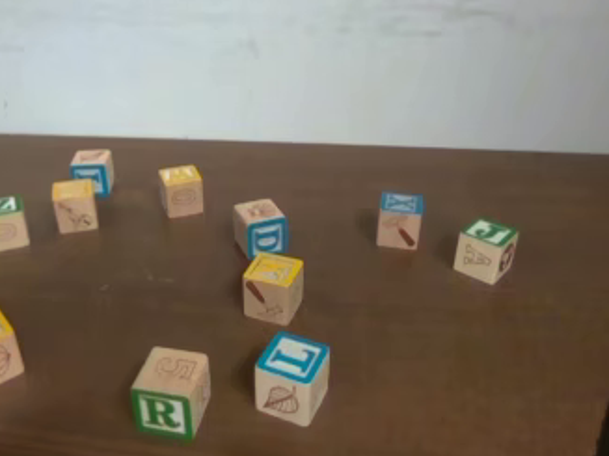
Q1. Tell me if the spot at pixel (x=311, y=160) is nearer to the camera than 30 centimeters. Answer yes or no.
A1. No

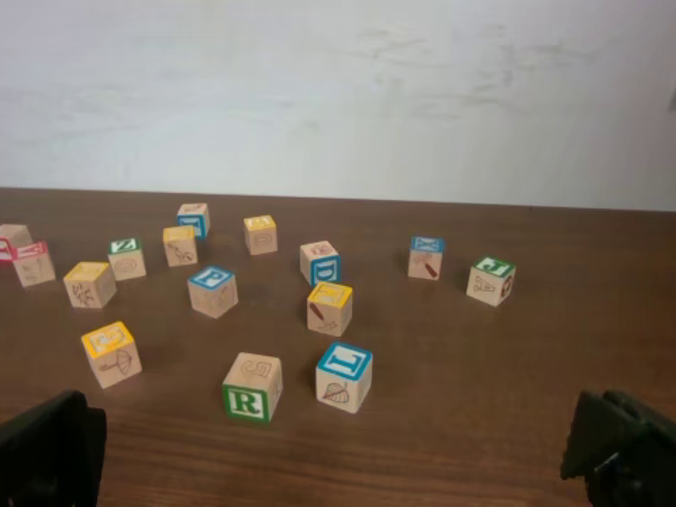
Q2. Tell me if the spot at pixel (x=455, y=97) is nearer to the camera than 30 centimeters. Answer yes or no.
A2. No

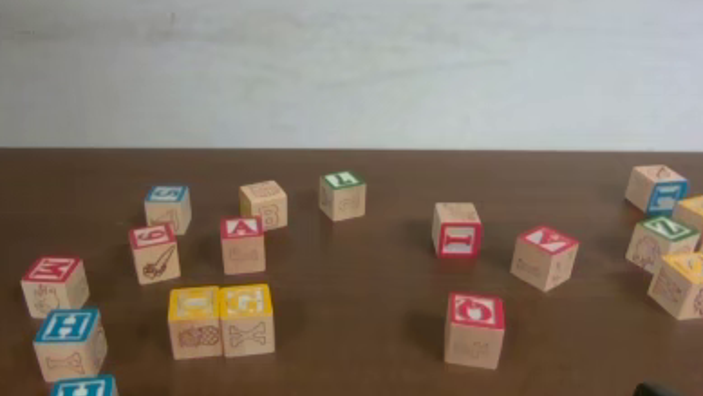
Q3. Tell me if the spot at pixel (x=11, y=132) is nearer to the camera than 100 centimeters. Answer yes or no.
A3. Yes

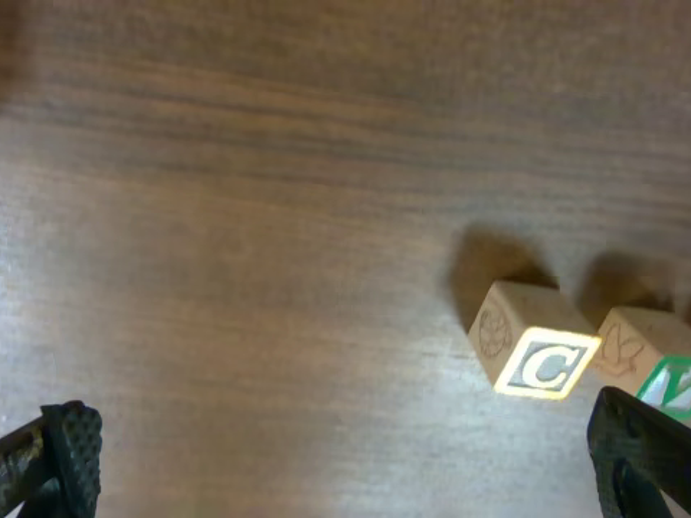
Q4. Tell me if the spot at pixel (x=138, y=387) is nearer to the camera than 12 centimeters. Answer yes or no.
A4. No

